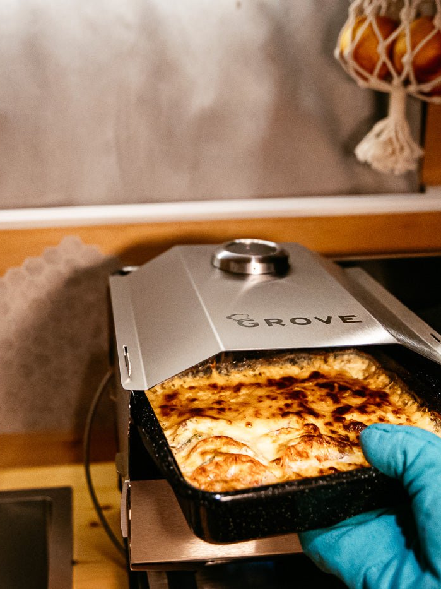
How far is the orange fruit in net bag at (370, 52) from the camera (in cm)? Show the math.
Edges: (378, 15), (368, 74)
Real size ≈ 9.7 cm
Size in pixels = √((378 − 368)² + (74 − 15)²) = 60 px
Focal length ≈ 660 px
Depth = focal length × real size / size in pixels = 660 × 9.7 / 60 = 106.7 cm
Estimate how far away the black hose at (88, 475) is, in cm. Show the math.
Edges: (108, 371), (123, 556)
Real size ≈ 30.4 cm
Size in pixels = √((123 − 108)² + (556 − 371)²) = 186 px
Depth = focal length × real size / size in pixels = 660 × 30.4 / 186 = 107.9 cm
